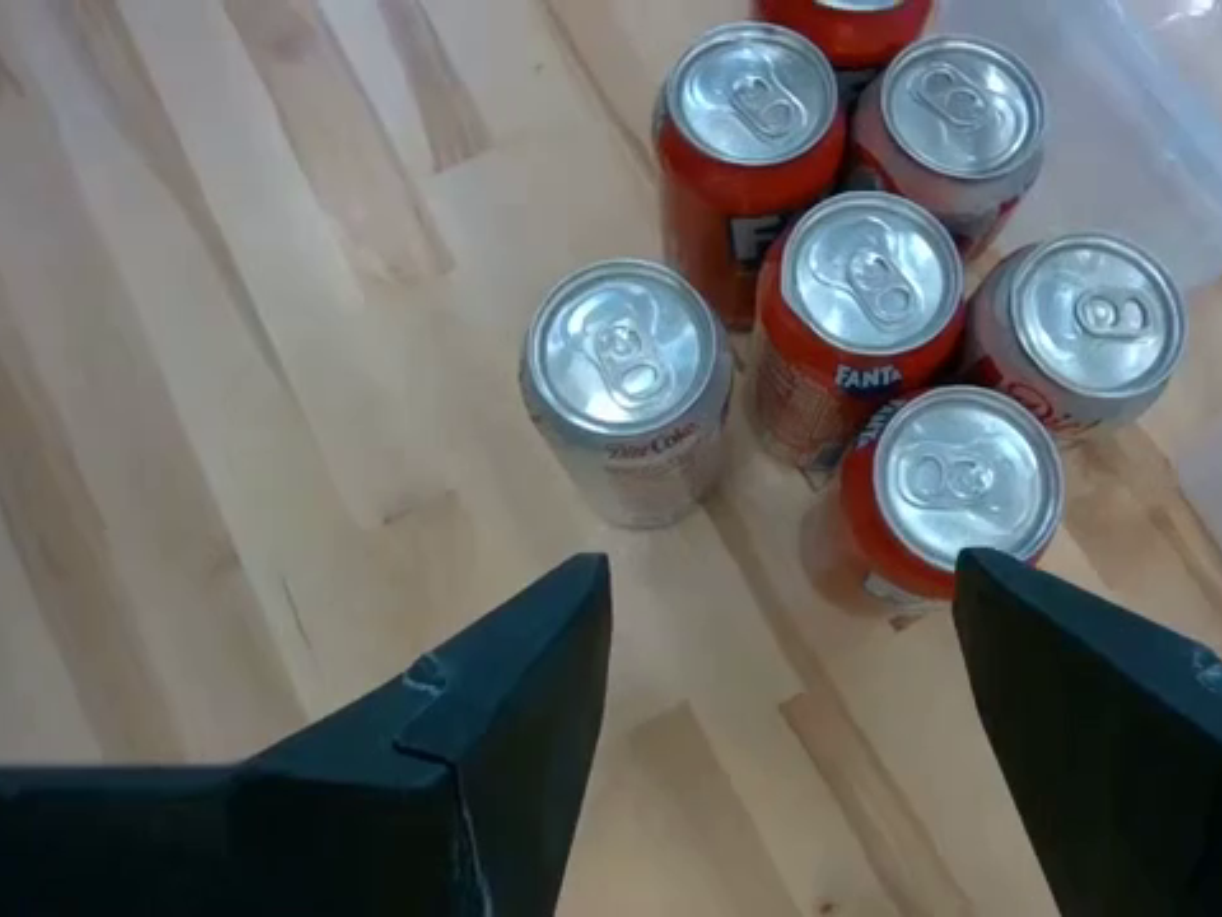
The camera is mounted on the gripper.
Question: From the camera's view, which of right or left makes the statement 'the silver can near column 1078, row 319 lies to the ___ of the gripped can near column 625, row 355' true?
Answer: right

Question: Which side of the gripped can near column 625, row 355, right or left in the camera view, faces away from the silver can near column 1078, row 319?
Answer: left

